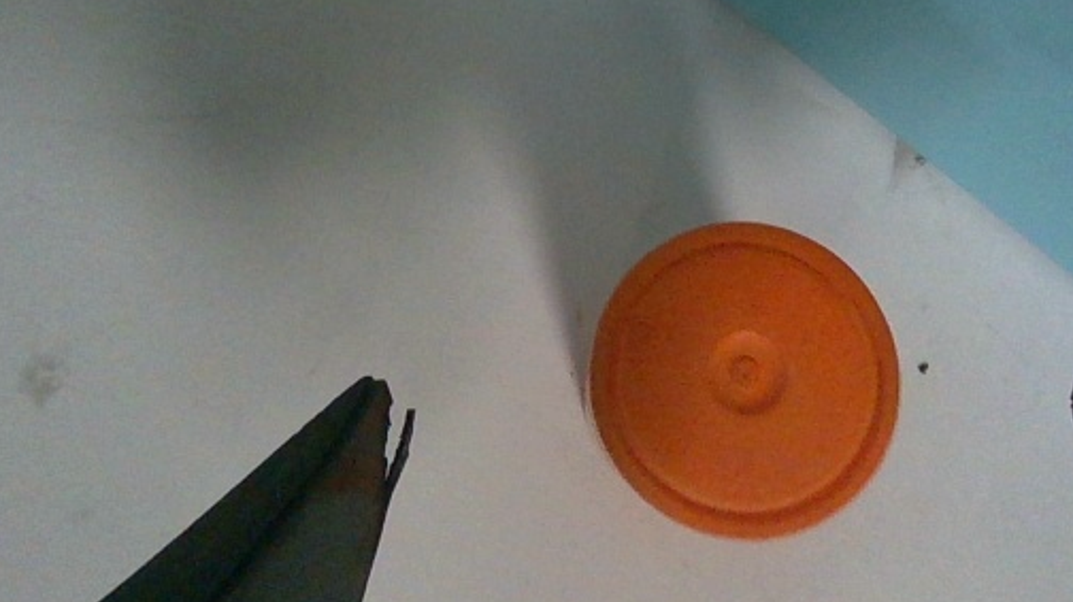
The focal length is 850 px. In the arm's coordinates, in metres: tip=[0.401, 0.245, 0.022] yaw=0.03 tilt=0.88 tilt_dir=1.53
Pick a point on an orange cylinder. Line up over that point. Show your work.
Orange cylinder: at (746, 375)
Going straight down, the gripper lands at: (673, 403)
Error right in the image: about 0.010 m
Error up in the image: about 0.004 m
Image right, in the arm's axes = (cos(yaw), sin(yaw)) = (cos(0.03), sin(0.03)) = (1.000, 0.030)
Image up, in the arm's axes = (-sin(yaw), cos(yaw)) = (-0.030, 1.000)
Move = error right * image right + error up * image up = 0.010 * (1.000, 0.030) + 0.004 * (-0.030, 1.000) = (0.010, 0.004) m
Target = tip + move = (0.401, 0.245) + (0.010, 0.004) = (0.411, 0.249) m
Length of the move = sqrt(0.010^2 + 0.004^2) = 0.011 m
Lined up already (within 0.02 m)? 0.011 < 0.02, so yes
